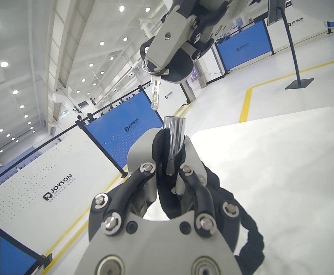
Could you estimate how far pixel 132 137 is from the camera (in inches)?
99.69

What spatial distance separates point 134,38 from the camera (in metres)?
4.711

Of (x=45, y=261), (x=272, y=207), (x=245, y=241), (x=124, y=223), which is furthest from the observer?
(x=45, y=261)

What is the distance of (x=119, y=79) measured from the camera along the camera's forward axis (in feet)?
18.475

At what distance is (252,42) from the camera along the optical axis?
11.517 feet

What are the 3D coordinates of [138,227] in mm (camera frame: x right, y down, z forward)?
(-11, 44, 61)

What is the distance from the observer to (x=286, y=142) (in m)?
0.386

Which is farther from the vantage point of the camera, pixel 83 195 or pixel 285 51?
pixel 285 51

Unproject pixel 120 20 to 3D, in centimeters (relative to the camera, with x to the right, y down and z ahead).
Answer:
(-126.0, -390.6, 380.6)

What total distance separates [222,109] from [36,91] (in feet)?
21.325

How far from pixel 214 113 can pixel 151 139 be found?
2573mm

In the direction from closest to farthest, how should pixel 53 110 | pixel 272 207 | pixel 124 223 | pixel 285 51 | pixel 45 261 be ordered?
pixel 124 223 → pixel 272 207 → pixel 45 261 → pixel 285 51 → pixel 53 110

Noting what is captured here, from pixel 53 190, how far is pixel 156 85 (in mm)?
2331

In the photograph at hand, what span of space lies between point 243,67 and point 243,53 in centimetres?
42.4

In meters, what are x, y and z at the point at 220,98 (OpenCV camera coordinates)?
(1.417, -0.967, 2.864)

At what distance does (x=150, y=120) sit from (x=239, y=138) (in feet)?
7.960

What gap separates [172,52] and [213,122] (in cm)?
223.1

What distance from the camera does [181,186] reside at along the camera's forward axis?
8.7cm

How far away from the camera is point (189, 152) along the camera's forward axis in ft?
0.342

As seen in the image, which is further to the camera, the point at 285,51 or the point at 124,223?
the point at 285,51

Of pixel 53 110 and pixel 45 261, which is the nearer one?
pixel 45 261

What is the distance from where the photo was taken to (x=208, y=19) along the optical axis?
9.7 cm

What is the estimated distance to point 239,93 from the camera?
8.196ft
